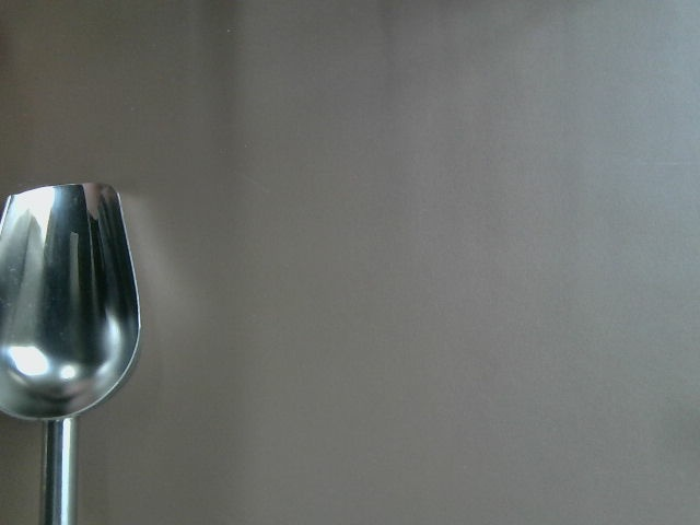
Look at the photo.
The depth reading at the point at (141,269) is 33.3 cm.
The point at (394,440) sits 33.4 cm from the camera.
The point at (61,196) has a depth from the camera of 31.5 cm.
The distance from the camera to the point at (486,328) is 33.9 cm.
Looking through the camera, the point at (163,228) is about 33.4 cm away.
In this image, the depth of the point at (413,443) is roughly 33.4 cm.
